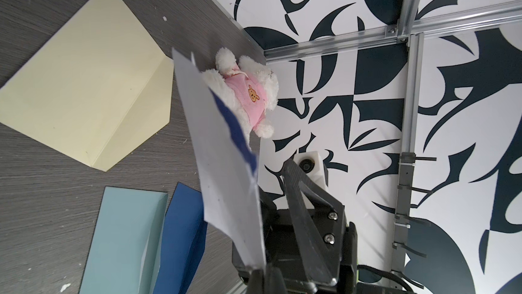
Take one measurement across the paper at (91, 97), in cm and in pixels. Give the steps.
Physical size ≈ 22.3 cm
Edges: (44, 144), (152, 38)
Apparent size = √((152 - 44)² + (144 - 38)²) = 151 px
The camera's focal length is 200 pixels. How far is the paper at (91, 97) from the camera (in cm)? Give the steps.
Distance from the camera = focal length × physical size / apparent size = 200 × 22.3 / 151 = 29.5 cm
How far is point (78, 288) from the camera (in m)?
0.285
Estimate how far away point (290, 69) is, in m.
0.751
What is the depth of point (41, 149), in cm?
24.4
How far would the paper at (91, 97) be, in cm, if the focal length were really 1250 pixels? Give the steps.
Distance from the camera = focal length × physical size / apparent size = 1250 × 22.3 / 151 = 184.6 cm
